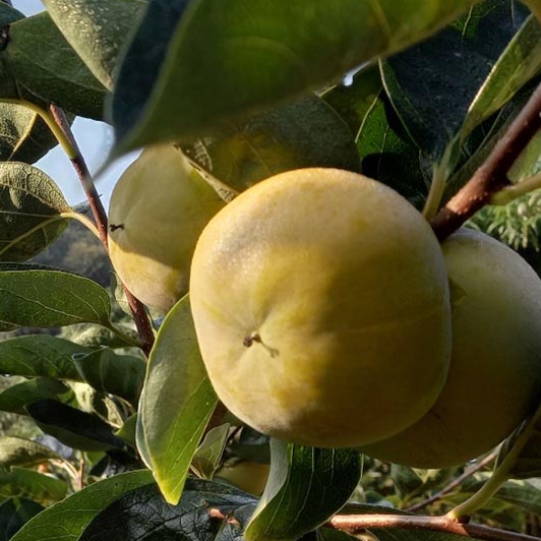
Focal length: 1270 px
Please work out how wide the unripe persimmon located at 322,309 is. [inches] To fit around the unripe persimmon located at 322,309, the fingers should spread 2.9 in.
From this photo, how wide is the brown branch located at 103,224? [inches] Edge to edge, the brown branch located at 103,224 spans 0.2 in.
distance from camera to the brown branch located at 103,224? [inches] Judging by eye, the brown branch located at 103,224 is 18.9 in from the camera.
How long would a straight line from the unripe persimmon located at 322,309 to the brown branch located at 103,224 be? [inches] The 3D distance between the unripe persimmon located at 322,309 and the brown branch located at 103,224 comes to 6.6 in.
